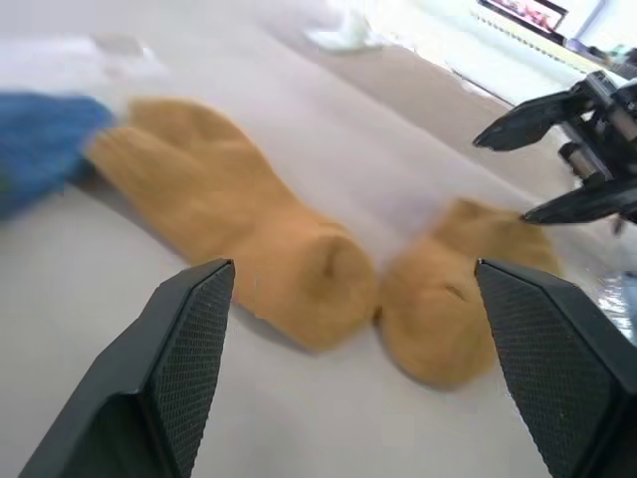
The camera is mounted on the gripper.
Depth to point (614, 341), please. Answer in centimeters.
Its depth is about 6.3 cm.
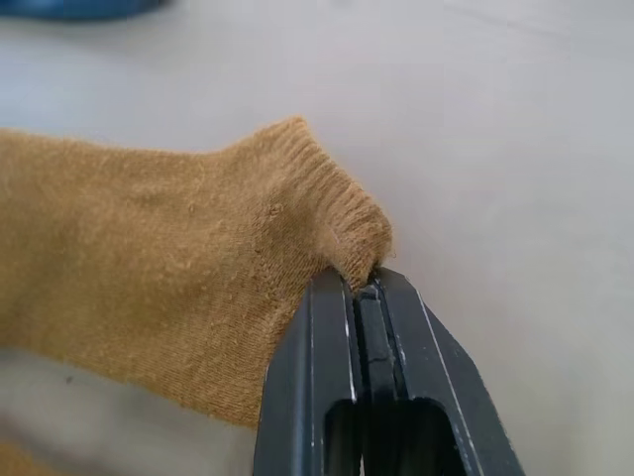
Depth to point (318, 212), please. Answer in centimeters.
Its depth is about 9.7 cm.
